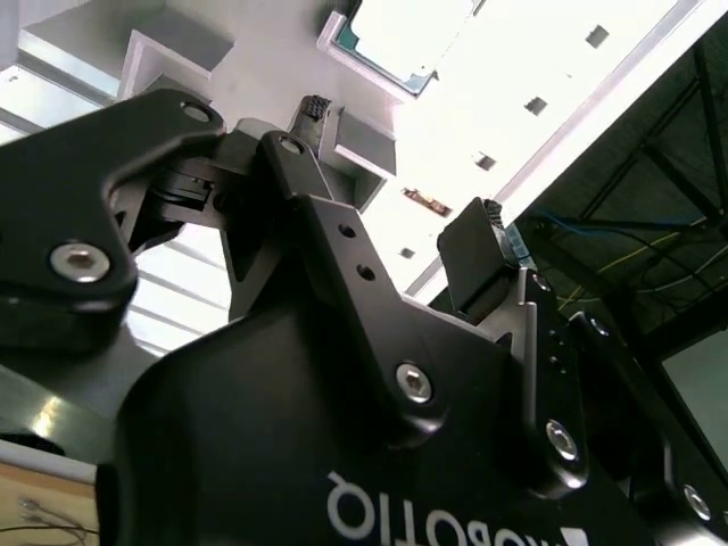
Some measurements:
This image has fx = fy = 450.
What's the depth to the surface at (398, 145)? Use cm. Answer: 25.2 centimeters.
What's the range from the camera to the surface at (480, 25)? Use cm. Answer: 21.2 centimeters.
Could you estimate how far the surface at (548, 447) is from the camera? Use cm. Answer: 7.5 centimeters.
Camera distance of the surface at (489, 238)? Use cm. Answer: 14.2 centimeters.
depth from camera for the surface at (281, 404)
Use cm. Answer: 6.5 centimeters.
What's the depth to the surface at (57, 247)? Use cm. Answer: 6.1 centimeters.
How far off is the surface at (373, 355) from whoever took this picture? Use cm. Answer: 6.9 centimeters.
